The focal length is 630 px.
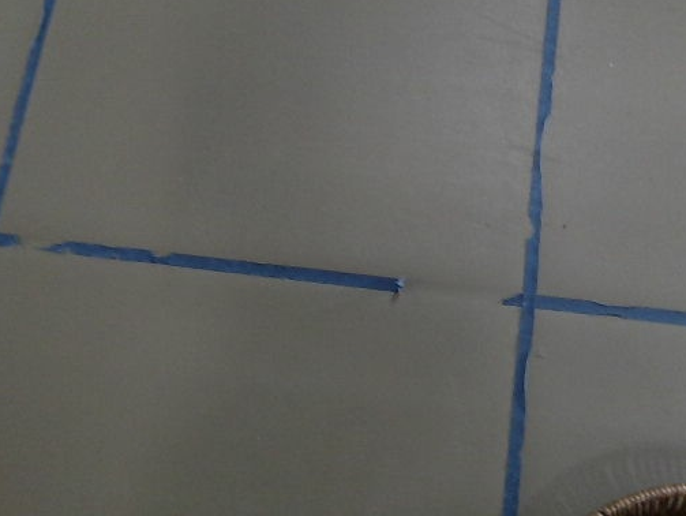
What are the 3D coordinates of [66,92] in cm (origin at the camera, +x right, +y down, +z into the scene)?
(-19.3, -11.6, 45.1)

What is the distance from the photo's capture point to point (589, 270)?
41.0 centimetres

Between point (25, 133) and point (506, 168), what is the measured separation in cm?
33.2

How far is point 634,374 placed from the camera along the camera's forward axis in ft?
1.302

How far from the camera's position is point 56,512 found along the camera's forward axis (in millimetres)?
404

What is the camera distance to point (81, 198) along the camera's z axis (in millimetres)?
437

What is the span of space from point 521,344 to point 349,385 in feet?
0.376

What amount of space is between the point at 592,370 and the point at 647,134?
0.165 m

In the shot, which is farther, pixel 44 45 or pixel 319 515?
pixel 44 45

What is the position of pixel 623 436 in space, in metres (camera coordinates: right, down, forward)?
(0.178, 0.113, 0.390)

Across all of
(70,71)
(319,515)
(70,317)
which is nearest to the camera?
(319,515)

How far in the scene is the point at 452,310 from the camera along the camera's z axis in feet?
1.348

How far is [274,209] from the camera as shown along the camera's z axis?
0.429 metres

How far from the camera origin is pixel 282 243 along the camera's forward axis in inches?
16.73

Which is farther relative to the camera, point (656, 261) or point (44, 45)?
point (44, 45)

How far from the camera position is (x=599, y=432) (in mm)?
392

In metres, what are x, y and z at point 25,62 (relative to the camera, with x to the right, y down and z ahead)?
(-0.224, -0.138, 0.457)

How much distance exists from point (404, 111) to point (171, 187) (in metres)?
0.168

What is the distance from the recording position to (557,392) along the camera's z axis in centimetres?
39.8

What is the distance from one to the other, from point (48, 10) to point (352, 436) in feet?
1.205

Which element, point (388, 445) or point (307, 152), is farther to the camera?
point (307, 152)

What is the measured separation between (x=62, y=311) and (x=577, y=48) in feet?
1.293

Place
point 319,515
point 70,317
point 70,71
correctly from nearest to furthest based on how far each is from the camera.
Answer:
point 319,515 < point 70,317 < point 70,71
